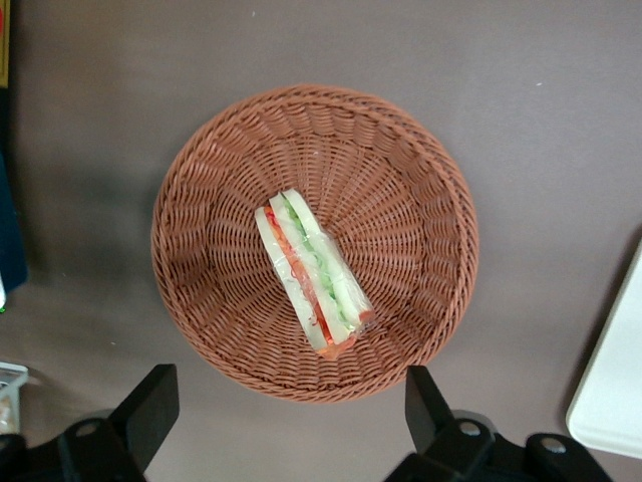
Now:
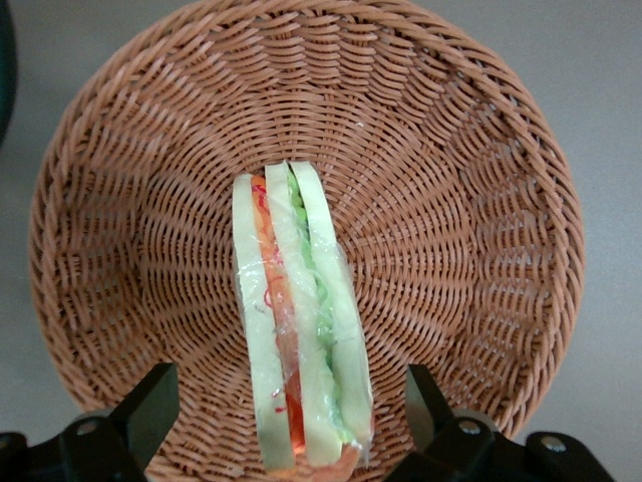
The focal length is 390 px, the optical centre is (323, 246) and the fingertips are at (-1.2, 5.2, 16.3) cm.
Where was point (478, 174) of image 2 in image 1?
[420, 190]
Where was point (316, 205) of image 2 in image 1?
[304, 213]
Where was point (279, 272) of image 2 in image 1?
[295, 258]
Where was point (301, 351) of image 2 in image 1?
[316, 294]
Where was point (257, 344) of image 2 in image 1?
[294, 299]
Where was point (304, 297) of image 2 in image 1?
[311, 267]
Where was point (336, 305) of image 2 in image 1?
[328, 265]
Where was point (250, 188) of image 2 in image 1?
[264, 215]
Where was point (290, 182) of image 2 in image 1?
[286, 204]
